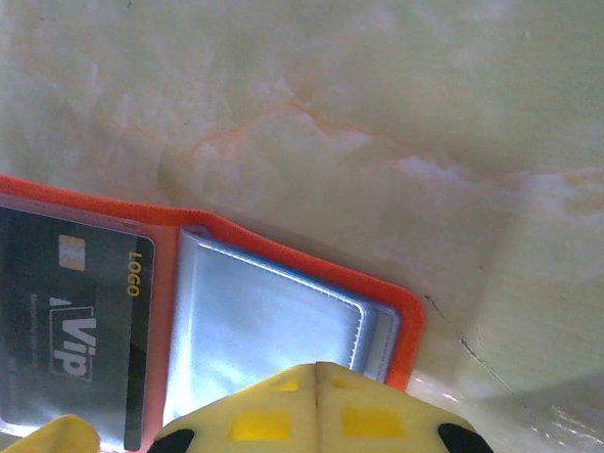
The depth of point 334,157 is 4 in.
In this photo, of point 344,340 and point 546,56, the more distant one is point 344,340.
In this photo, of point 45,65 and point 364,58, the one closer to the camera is point 364,58.
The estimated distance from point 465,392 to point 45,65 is 7 in.
